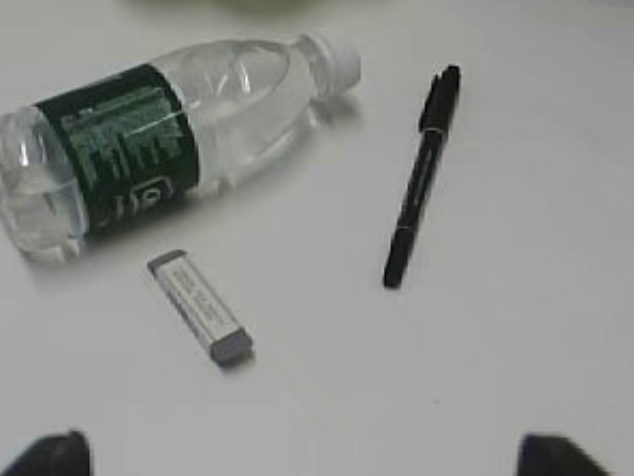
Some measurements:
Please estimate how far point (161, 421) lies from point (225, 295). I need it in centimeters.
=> 6.4
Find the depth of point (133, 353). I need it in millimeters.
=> 414
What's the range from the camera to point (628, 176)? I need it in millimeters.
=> 492
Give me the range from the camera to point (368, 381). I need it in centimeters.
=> 41.1
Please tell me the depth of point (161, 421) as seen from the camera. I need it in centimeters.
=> 39.5
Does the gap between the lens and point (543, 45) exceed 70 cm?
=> No
